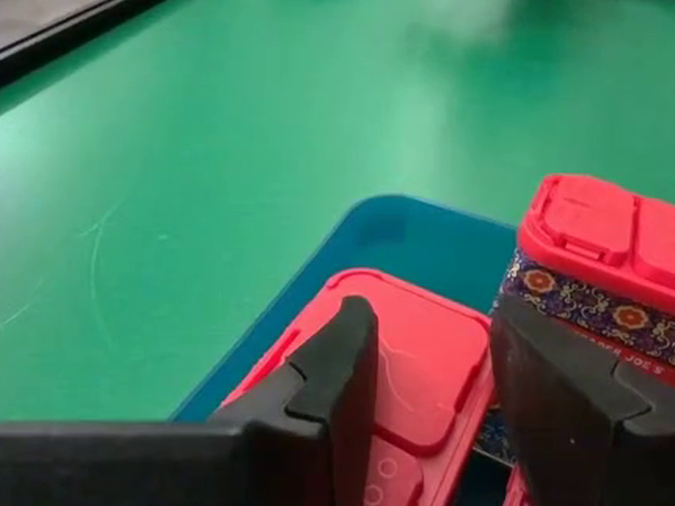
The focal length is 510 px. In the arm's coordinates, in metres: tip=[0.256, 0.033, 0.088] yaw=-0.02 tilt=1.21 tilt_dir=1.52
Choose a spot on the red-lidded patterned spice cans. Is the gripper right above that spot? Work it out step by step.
Red-lidded patterned spice cans: at (655, 286)
Where the gripper would land: (431, 322)
Error right in the picture ≈ 0.046 m
Error up in the picture ≈ 0.002 m
Picture right, in the arm's axes = (cos(yaw), sin(yaw)) = (cos(-0.02), sin(-0.02)) = (1.000, -0.020)
Picture up, in the arm's axes = (-sin(yaw), cos(yaw)) = (0.020, 1.000)
Move = error right × picture right + error up × picture up = 0.046 × (1.000, -0.020) + 0.002 × (0.020, 1.000) = (0.046, 0.001) m
Goal = tip + move = (0.256, 0.033) + (0.046, 0.001) = (0.302, 0.034) m
Length of the move = √(0.046² + 0.001²) = 0.046 m
Lined up (within 0.02 m)? 0.046 ≥ 0.02, so no
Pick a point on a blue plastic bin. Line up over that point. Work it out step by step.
Blue plastic bin: at (396, 230)
Where the gripper would land: (431, 322)
Error right in the picture ≈ -0.001 m
Error up in the picture ≈ 0.107 m
Picture right, in the arm's axes = (cos(yaw), sin(yaw)) = (cos(-0.02), sin(-0.02)) = (1.000, -0.020)
Picture up, in the arm's axes = (-sin(yaw), cos(yaw)) = (0.020, 1.000)
Move = error right × picture right + error up × picture up = -0.001 × (1.000, -0.020) + 0.107 × (0.020, 1.000) = (0.001, 0.107) m
Goal = tip + move = (0.256, 0.033) + (0.001, 0.107) = (0.257, 0.140) m
Length of the move = √(0.001² + 0.107²) = 0.107 m
Lined up to begin with (within 0.02 m)? 0.107 ≥ 0.02, so no
